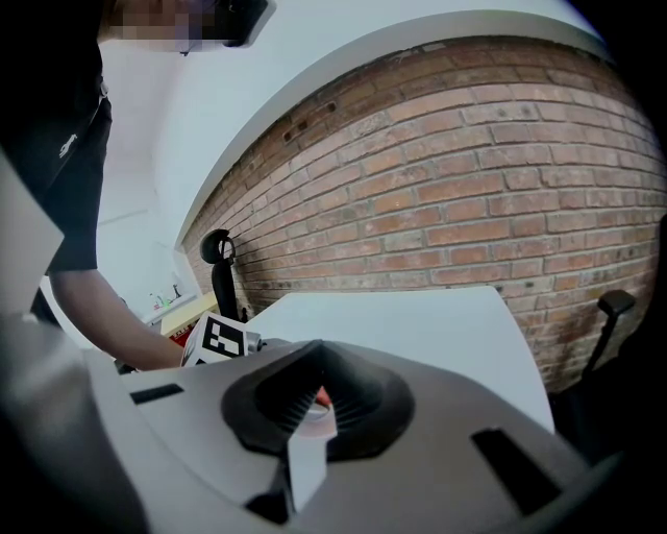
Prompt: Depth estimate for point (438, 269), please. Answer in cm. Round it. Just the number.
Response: 38

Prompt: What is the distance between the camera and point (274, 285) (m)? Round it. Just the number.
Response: 0.75

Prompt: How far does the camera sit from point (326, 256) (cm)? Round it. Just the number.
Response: 54

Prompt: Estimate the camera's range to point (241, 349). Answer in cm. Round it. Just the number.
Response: 16

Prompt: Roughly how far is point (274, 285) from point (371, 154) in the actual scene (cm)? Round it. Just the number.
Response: 67

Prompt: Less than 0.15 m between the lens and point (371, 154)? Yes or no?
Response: No.

